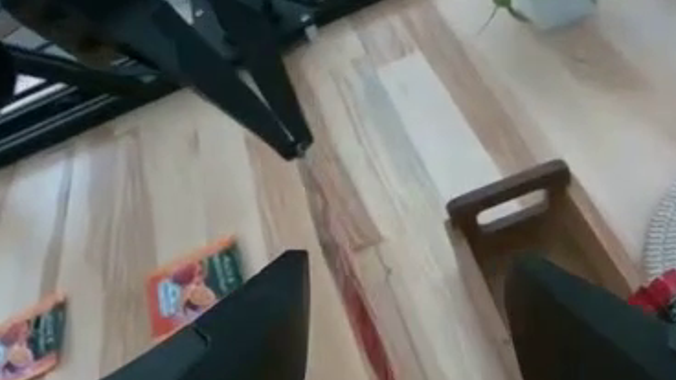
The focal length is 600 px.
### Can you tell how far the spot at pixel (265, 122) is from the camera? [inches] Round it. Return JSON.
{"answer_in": 6}

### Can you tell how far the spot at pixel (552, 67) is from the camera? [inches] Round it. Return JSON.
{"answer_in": 18}

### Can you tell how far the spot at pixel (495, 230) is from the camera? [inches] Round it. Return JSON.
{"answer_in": 14}

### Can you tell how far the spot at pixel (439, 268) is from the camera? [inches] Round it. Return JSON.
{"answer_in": 15}

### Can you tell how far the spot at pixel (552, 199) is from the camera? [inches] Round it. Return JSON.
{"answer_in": 13}

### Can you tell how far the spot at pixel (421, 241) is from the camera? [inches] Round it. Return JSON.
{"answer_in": 16}

